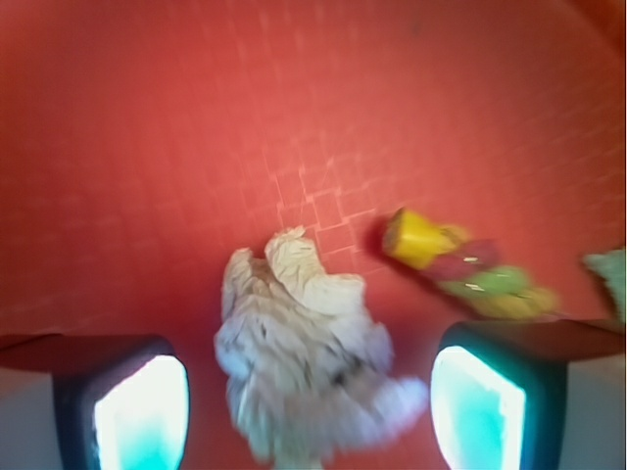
Q: Which one is more in the foreground, the paper @ [304, 362] or the surface at [320, 96]?
(a) the paper @ [304, 362]
(b) the surface at [320, 96]
A: (a)
Q: How far does the camera sit from the surface at [322, 329]?
(a) 3.8 cm
(b) 6.3 cm
A: (b)
Q: Estimate the camera's range to the surface at [435, 241].
(a) 7.7 cm
(b) 1.1 cm
(c) 2.1 cm
(d) 4.0 cm
A: (a)
Q: what is distance of the surface at [530, 24] to the camera
(a) 3.3 cm
(b) 17.2 cm
(c) 10.0 cm
(d) 5.8 cm
A: (c)
Q: what is distance of the surface at [361, 28] to the camera
(a) 15.5 cm
(b) 9.2 cm
A: (b)
Q: Check whether the distance from the camera to the surface at [515, 292] is below 10 cm.
(a) No
(b) Yes
A: (b)
Q: Measure the surface at [320, 96] to the paper @ [304, 362], straight line.
(a) 1.8 cm
(b) 3.6 cm
(c) 0.9 cm
(d) 7.0 cm
A: (d)
Q: Depth estimate for the surface at [245, 233], please.
(a) 4.7 cm
(b) 15.9 cm
(c) 8.6 cm
A: (c)
